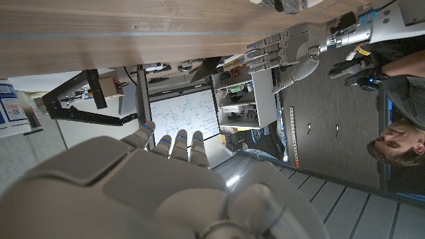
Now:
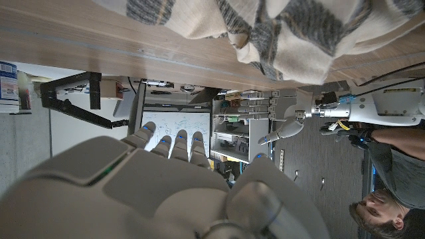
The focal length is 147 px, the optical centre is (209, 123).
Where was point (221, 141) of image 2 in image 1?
[228, 114]
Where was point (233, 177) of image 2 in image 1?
[246, 146]
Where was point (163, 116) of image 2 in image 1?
[167, 103]
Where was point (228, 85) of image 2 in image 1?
[227, 50]
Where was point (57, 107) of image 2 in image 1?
[65, 116]
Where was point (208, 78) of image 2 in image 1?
[207, 45]
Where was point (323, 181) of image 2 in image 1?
[337, 128]
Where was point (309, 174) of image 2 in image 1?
[322, 124]
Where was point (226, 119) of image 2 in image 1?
[228, 91]
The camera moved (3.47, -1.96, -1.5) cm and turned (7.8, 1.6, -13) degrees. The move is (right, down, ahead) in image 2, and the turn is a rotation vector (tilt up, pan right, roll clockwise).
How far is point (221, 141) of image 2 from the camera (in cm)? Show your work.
In image 1: (228, 114)
Lens distortion: small
Corrected for the turn = (228, 114) rotated by (-7.8, -1.6, 13) degrees = (223, 138)
Shift in y = 138 − 141 = -3 px, too small to triangulate
Depth by eye ≈ 264.1 cm
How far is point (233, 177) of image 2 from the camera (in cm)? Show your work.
In image 1: (246, 146)
Lens distortion: small
Corrected for the turn = (246, 146) rotated by (-7.8, -1.6, 13) degrees = (234, 174)
Shift in y = 174 − 177 = -3 px, too small to triangulate
Depth by eye ≈ 269.1 cm
